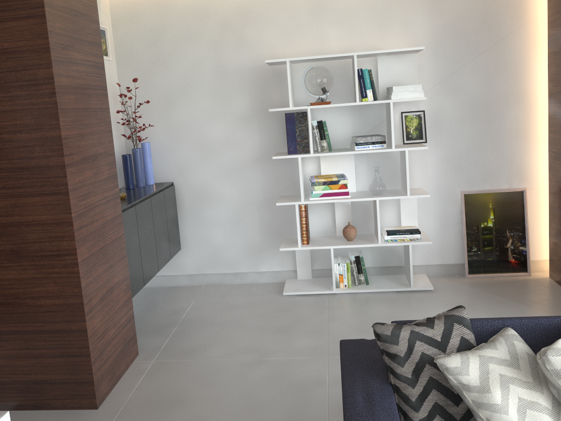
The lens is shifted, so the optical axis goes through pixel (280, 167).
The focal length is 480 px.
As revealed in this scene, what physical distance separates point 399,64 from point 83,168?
2.44 metres

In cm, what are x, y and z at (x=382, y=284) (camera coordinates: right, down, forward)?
(80, 92, 381)

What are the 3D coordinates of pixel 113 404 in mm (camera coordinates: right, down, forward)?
(-874, 1237, 2528)

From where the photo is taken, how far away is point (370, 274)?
4.01m

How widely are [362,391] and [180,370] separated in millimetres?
1525

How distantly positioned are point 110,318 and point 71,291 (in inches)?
14.5

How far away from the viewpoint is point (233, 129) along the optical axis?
13.0ft

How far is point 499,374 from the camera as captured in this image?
1.57 meters

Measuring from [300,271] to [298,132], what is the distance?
1190 mm

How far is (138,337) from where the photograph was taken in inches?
129

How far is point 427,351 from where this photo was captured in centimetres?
166

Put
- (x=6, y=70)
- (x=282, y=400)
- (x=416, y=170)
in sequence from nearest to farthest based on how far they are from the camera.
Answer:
1. (x=6, y=70)
2. (x=282, y=400)
3. (x=416, y=170)

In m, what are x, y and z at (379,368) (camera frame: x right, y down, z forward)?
(0.36, 0.73, 1.76)

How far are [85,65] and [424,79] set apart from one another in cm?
247

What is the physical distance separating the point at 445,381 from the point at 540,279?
2.54 metres

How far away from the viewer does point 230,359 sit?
9.47 feet

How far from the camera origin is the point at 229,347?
3036 mm

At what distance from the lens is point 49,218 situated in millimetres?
2377

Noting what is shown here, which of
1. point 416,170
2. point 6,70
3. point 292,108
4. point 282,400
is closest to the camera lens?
point 6,70

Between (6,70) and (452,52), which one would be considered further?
(452,52)

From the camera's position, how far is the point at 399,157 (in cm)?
387

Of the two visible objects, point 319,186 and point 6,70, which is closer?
point 6,70

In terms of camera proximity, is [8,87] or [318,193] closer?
[8,87]
